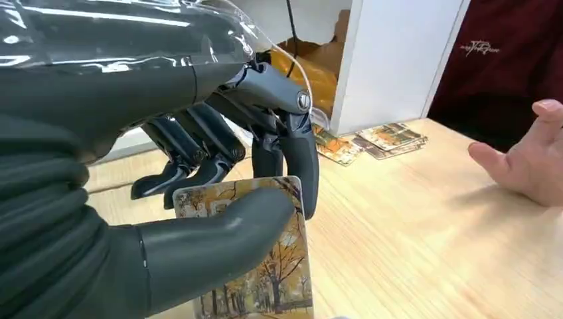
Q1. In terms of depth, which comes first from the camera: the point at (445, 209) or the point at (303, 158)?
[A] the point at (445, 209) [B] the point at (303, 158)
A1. B

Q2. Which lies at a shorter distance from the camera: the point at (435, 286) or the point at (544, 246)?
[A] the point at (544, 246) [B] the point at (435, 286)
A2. B

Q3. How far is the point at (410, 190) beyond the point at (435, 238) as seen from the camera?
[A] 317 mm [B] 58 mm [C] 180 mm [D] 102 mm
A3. B

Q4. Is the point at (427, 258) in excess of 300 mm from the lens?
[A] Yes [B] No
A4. B

